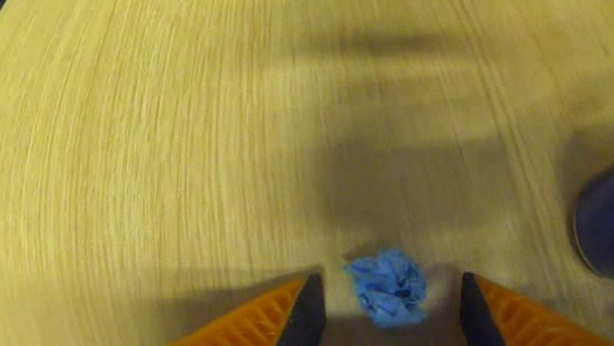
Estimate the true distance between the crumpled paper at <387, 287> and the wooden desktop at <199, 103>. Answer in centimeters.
13.2 centimeters.
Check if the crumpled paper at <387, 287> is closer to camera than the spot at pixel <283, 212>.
Yes.
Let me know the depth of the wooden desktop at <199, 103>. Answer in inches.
7.5 inches.
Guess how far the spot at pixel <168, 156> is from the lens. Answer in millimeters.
182 millimeters.
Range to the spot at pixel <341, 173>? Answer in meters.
0.164 meters.
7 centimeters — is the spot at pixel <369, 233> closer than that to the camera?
No.
